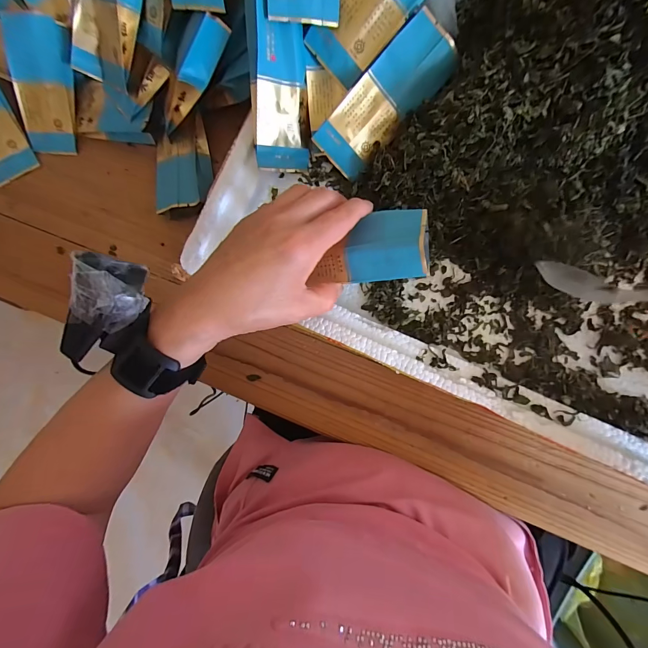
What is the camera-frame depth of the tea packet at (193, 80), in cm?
31.7
